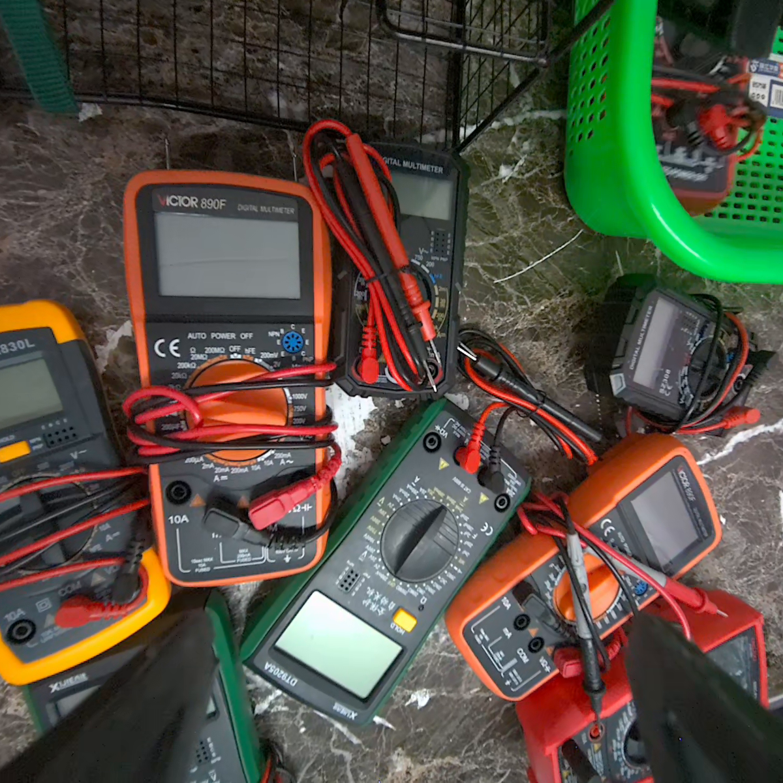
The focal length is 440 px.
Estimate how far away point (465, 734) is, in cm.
29.4
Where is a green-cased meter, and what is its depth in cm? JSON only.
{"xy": [336, 634], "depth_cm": 23.4}
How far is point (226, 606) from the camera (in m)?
0.234
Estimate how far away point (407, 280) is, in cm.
20.2
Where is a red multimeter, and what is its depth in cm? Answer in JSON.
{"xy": [558, 716], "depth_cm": 25.3}
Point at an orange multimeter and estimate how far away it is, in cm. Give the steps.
Location: (227, 237)
Opposite edges: (223, 172), (240, 582)
Apparent size = √((240 − 223)² + (582 − 172)²) = 410 px
Real size ≈ 17.0 cm
Depth = focal length × real size / apparent size = 440 × 17.0 / 410 = 18.2 cm
